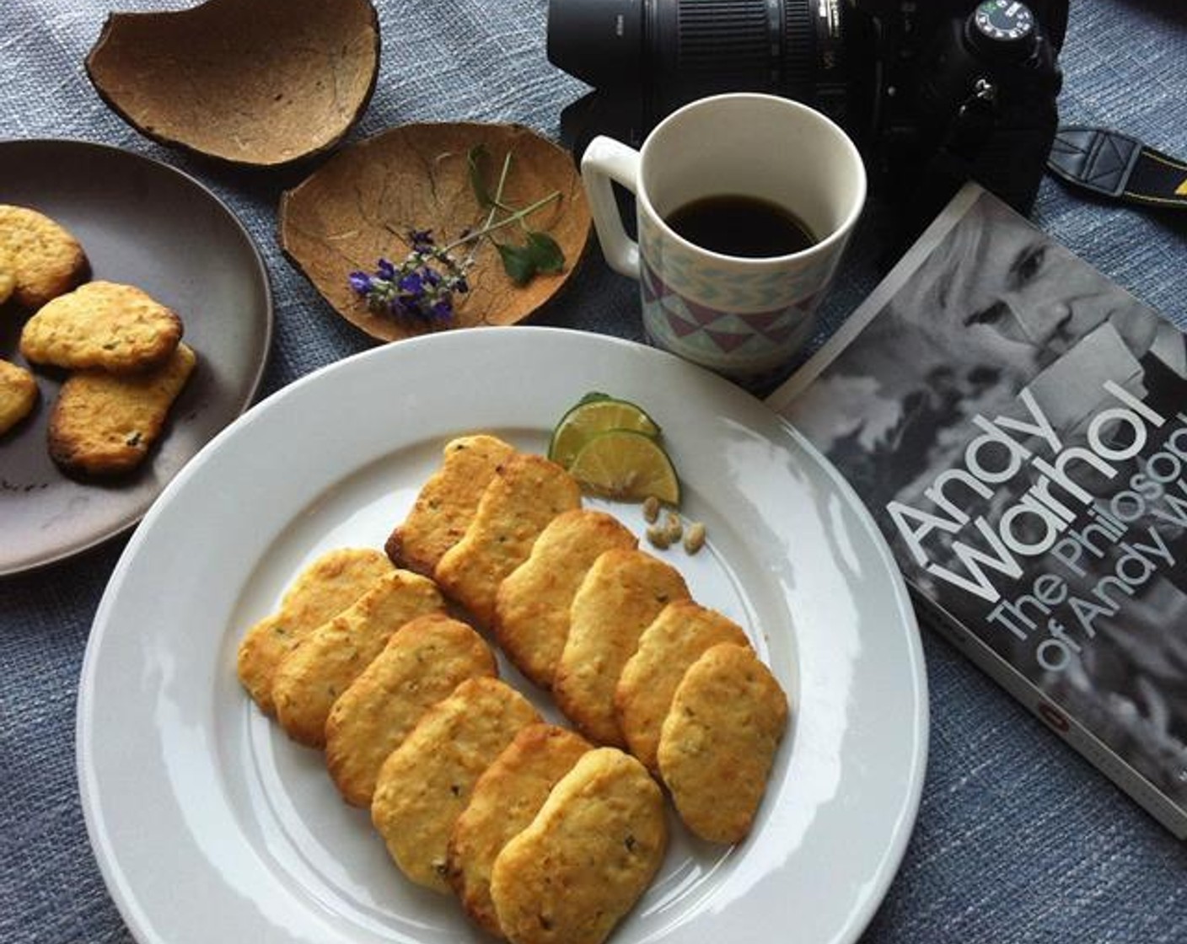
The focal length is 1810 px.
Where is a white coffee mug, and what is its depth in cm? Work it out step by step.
Location: (717, 283)
Edge pixels: (707, 366), (750, 93)
Apparent span = √((750 - 707)² + (366 - 93)²) = 276 px
Real span ≈ 10.0 cm
Depth = focal length · real span / apparent span = 1810 · 10.0 / 276 = 65.6 cm
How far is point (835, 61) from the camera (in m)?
0.68
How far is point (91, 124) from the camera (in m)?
0.76
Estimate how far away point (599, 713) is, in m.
0.60
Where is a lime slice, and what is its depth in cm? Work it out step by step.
Location: (595, 424)
Edge pixels: (549, 442), (642, 409)
Apparent span = √((642 - 549)² + (442 - 409)²) = 99 px
Real span ≈ 3.6 cm
Depth = focal length · real span / apparent span = 1810 · 3.6 / 99 = 65.8 cm
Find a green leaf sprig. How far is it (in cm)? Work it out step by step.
Location: (495, 206)
Edge pixels: (470, 148), (540, 272)
Apparent span = √((540 - 470)² + (272 - 148)²) = 142 px
Real span ≈ 5.6 cm
Depth = focal length · real span / apparent span = 1810 · 5.6 / 142 = 71.4 cm
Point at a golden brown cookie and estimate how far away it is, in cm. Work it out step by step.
Location: (443, 773)
Edge pixels: (393, 859), (497, 680)
Apparent span = √((497 - 393)² + (859 - 680)²) = 207 px
Real span ≈ 6.7 cm
Depth = focal length · real span / apparent span = 1810 · 6.7 / 207 = 58.6 cm
